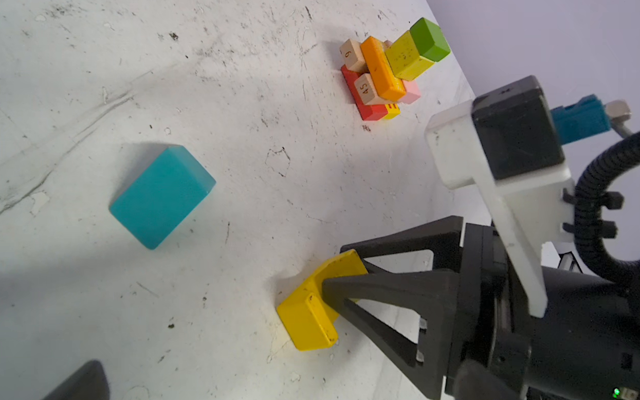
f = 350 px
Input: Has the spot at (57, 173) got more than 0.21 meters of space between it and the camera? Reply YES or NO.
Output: NO
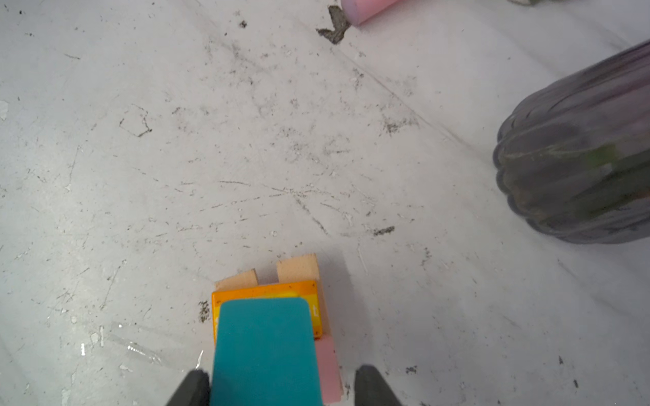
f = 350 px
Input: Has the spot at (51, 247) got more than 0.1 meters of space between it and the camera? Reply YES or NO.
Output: YES
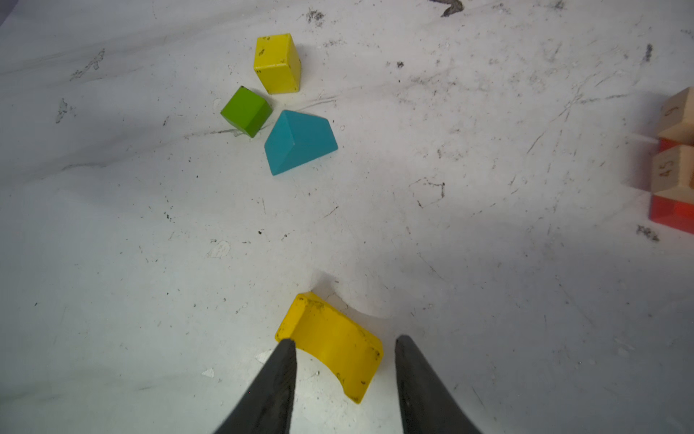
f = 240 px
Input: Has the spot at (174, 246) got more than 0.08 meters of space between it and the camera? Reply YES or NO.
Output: YES
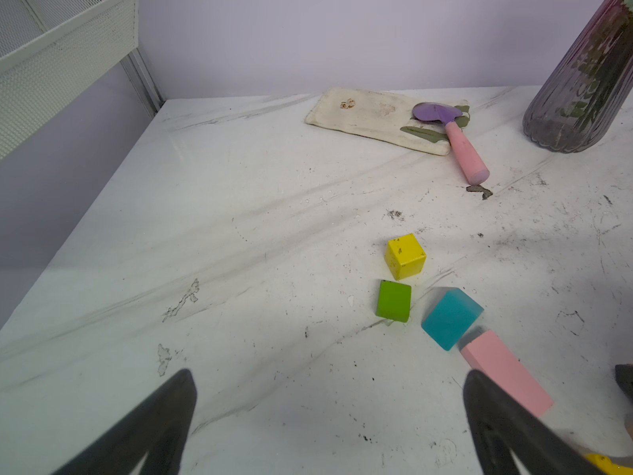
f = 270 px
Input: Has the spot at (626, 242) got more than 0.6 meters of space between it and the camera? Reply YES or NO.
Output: NO
